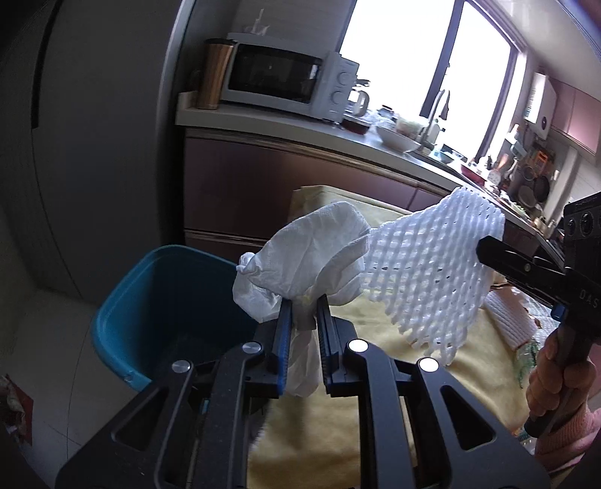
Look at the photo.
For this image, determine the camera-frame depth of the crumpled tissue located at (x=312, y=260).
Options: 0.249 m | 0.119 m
0.119 m

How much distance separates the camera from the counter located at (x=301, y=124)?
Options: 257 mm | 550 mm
550 mm

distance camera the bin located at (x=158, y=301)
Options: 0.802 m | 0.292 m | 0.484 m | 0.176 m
0.292 m

